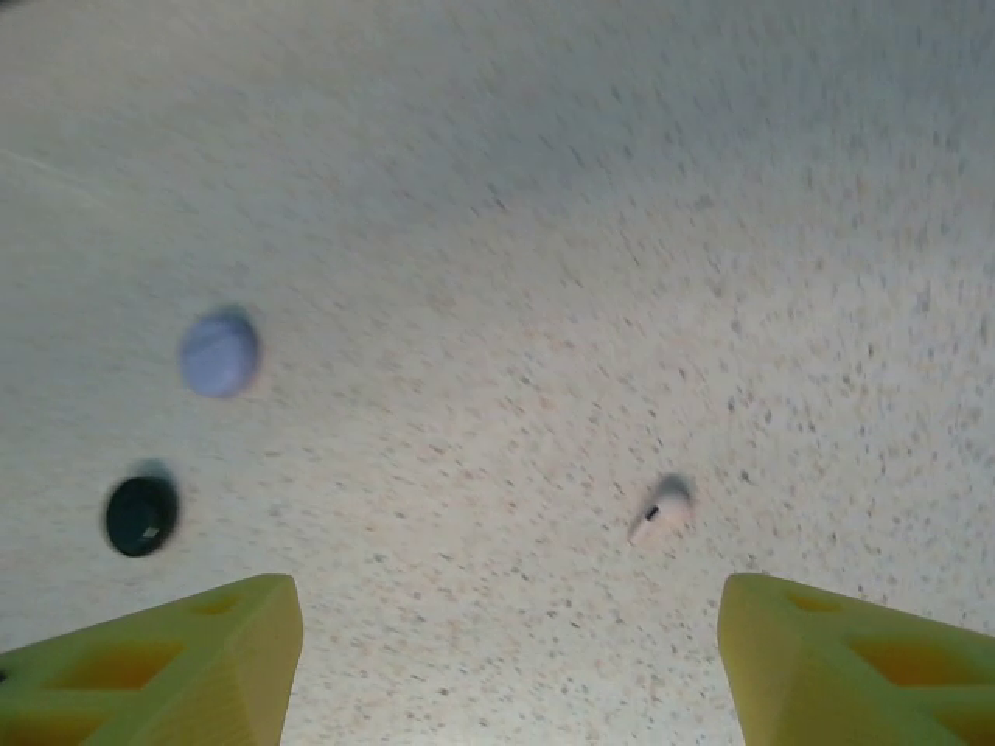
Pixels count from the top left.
### how far ahead along the gripper direction is the pale pink earbud located at (664, 507)
About 0.147 m.

### In the left-right direction, how far is the pale pink earbud located at (664, 507) from the fingers?
Right by 0.071 m.

